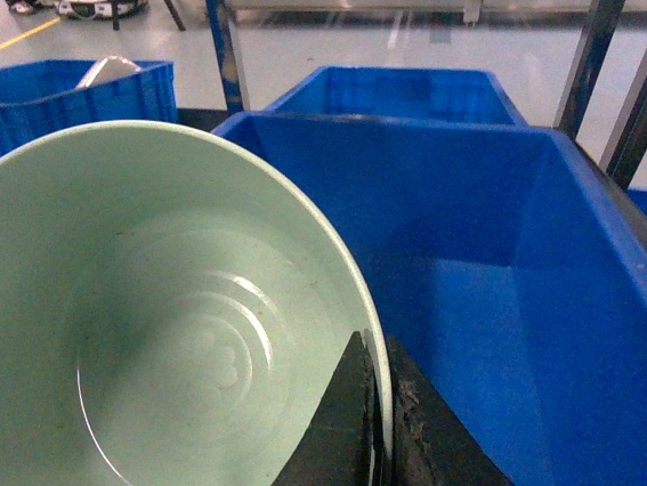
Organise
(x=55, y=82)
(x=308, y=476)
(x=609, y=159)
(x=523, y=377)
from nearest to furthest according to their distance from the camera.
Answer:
(x=308, y=476), (x=523, y=377), (x=609, y=159), (x=55, y=82)

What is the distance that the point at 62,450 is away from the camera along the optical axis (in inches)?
4.96

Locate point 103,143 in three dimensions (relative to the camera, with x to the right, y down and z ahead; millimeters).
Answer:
(-46, -21, 97)

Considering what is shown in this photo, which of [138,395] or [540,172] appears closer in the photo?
[138,395]

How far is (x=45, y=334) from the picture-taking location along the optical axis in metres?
0.129

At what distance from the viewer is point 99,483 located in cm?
12.5

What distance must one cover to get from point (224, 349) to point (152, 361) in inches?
0.86

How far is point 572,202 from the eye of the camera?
35.6 cm

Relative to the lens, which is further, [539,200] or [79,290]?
[539,200]

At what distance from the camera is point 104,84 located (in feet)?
2.511

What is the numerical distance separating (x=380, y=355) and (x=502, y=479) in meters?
0.028

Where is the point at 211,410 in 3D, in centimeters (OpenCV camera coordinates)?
(-3.1, 4.7, 12.9)

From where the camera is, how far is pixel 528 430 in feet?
1.194

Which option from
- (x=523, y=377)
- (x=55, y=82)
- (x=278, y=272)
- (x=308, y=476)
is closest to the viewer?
(x=308, y=476)

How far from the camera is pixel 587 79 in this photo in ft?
2.536

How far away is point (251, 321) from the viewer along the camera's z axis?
5.10 inches

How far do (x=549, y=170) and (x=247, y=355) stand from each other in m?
0.396

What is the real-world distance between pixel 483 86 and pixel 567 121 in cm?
16.6

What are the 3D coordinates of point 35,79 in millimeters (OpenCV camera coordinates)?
(-614, -351, 984)

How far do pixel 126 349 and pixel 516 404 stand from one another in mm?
353

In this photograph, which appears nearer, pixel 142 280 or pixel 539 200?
pixel 142 280

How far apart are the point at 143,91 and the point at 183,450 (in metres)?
0.877

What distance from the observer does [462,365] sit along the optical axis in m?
0.424
